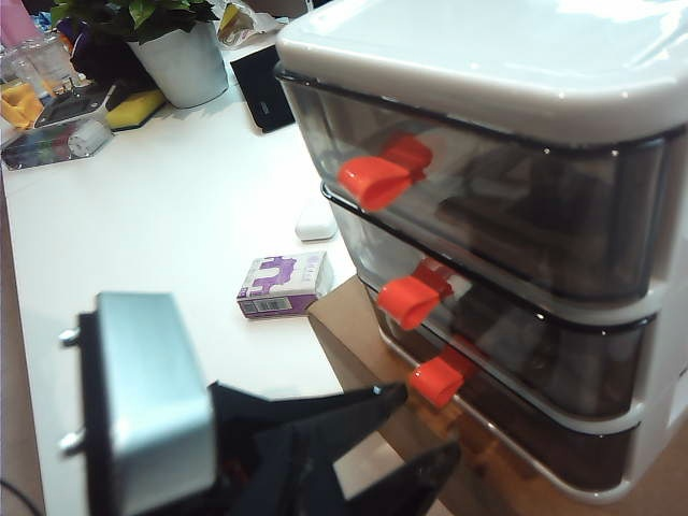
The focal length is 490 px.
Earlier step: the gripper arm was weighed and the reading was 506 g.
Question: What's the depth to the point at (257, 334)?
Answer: around 42.1 centimetres

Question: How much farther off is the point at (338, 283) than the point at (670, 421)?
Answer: around 26.7 centimetres

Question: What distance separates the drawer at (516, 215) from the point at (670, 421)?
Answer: around 11.9 centimetres

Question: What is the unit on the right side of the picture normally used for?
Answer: It is used for storing and organizing small items.

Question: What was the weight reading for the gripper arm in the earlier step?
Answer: 506 g

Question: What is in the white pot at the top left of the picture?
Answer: A green leafy plant

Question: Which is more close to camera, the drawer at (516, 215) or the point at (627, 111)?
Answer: the point at (627, 111)

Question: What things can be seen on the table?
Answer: Drawer unit, potted plant, small purple-and-white box, cardboard, yellow sponge-like block, flat black object, small white object

